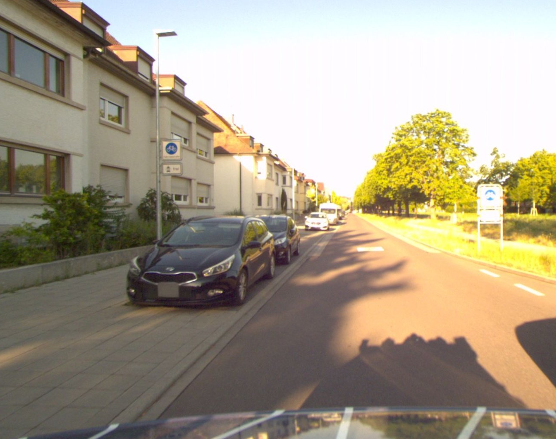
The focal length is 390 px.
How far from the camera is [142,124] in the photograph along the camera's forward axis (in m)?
18.6

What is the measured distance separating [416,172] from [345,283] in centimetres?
3542

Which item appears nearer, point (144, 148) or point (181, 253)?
point (181, 253)

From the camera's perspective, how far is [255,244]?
324 inches

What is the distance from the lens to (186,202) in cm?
2197

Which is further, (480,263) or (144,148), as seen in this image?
(144,148)

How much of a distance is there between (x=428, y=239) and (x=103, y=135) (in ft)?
45.8

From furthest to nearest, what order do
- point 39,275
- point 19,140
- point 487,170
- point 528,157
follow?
point 528,157
point 487,170
point 19,140
point 39,275

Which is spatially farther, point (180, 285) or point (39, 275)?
point (39, 275)

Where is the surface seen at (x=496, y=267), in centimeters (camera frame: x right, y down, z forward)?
(549, 121, 896)

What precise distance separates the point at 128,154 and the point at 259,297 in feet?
38.4

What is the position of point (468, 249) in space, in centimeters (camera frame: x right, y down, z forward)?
(656, 102, 1238)

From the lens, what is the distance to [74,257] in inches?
423

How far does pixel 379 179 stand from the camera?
59260mm

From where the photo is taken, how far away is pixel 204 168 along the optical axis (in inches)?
1010

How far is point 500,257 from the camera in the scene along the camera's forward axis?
400 inches

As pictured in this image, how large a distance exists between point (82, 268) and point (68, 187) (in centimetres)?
410

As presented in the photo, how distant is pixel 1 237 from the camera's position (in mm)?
10255

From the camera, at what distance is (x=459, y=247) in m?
13.0

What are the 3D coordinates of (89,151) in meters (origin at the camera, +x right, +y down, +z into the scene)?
(-6.32, -2.41, 15.17)

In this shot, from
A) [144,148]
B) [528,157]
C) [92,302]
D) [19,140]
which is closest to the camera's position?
[92,302]

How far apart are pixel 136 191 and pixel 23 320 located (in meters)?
12.0

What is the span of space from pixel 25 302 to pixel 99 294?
1.09 meters
